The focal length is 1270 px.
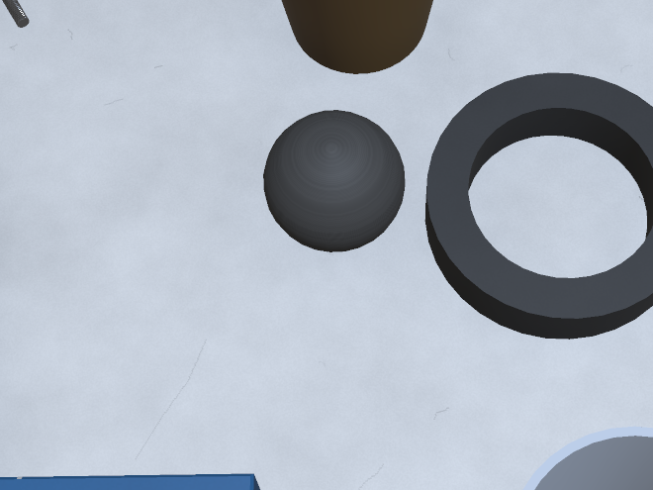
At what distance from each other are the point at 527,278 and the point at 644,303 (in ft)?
0.155

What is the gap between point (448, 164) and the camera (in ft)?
1.690

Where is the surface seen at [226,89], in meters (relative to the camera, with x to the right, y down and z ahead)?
(-0.044, -0.068, 0.562)

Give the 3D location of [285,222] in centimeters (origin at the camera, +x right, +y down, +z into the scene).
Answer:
(-1.6, -0.9, 49.7)

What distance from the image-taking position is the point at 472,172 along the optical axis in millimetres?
526

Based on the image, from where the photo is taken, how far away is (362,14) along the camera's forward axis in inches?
19.95

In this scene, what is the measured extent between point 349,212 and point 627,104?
0.130 meters

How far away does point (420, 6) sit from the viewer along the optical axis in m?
0.524

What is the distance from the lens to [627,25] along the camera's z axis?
22.29 inches

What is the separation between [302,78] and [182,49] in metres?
0.056

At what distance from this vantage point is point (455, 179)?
512mm

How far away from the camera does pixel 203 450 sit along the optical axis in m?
0.497

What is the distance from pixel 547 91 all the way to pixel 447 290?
9.3 centimetres

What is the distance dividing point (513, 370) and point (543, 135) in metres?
0.107

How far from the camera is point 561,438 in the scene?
49.3 cm

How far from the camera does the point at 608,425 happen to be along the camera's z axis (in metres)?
0.494

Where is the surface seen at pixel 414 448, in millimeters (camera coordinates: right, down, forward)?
(34, 79, 493)
